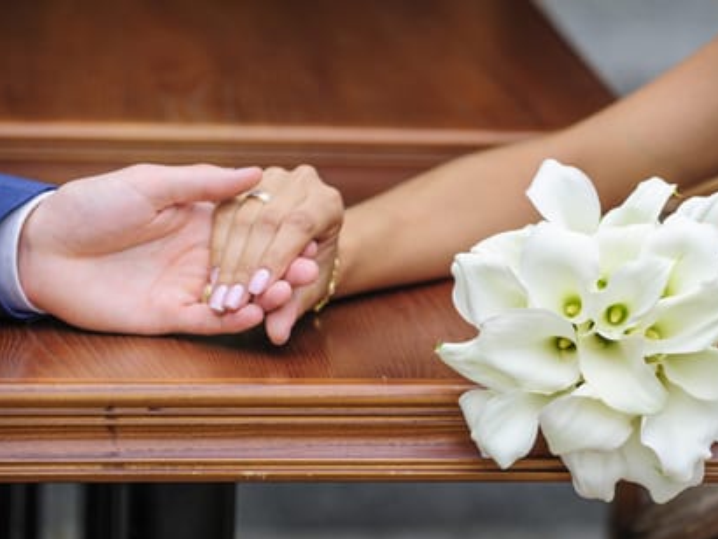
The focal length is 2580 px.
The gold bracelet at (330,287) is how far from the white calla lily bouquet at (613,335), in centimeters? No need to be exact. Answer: 31 centimeters
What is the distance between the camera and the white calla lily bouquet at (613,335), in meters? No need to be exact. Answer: 1.35 meters
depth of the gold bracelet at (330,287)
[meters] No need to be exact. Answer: 1.62 meters
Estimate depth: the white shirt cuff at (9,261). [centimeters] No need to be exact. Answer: 155 centimeters
